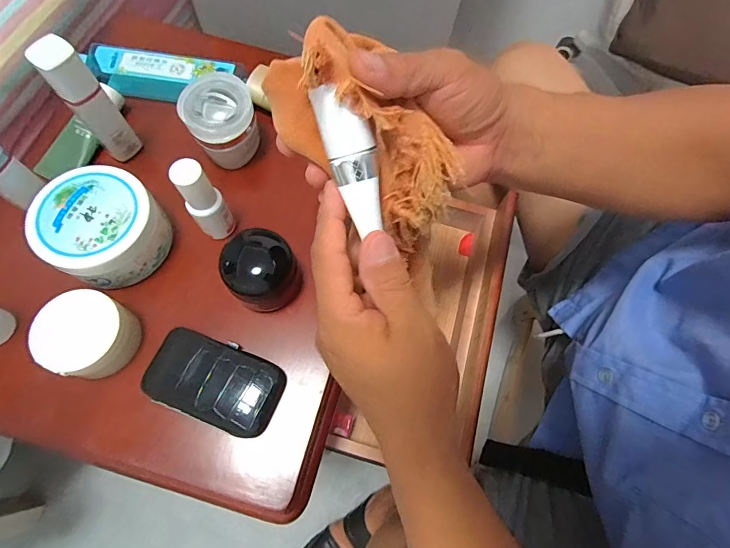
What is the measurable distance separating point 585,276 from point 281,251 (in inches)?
15.29

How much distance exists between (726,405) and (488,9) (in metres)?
1.782

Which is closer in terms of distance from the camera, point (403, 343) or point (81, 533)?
point (403, 343)

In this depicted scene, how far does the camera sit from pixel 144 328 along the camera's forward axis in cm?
36.7

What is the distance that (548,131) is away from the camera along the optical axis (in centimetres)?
27.5

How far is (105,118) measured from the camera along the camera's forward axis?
38.4cm

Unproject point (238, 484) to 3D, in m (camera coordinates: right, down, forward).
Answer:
(-0.100, 0.166, 0.328)

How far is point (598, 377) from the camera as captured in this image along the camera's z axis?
1.094 ft

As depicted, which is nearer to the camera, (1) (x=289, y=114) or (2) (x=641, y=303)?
(1) (x=289, y=114)

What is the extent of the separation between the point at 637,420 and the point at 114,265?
0.425 metres

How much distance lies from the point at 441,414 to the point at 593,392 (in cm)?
18.5

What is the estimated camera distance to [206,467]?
1.086 ft

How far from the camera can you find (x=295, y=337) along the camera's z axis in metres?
0.370

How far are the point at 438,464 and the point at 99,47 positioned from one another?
507 mm

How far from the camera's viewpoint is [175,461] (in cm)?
32.9

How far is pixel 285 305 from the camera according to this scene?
1.246 ft

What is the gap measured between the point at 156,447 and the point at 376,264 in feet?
0.806

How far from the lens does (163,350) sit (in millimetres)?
346

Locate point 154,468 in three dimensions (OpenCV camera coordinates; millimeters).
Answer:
(-165, 152, 324)

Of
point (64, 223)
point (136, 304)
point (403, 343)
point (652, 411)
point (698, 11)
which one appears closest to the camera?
point (403, 343)

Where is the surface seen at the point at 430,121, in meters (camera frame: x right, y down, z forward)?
(0.040, -0.092, 0.251)

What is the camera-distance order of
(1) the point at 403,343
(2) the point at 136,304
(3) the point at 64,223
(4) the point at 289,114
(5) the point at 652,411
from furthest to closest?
(2) the point at 136,304
(3) the point at 64,223
(5) the point at 652,411
(4) the point at 289,114
(1) the point at 403,343

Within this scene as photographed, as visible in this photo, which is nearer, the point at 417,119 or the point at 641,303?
the point at 417,119
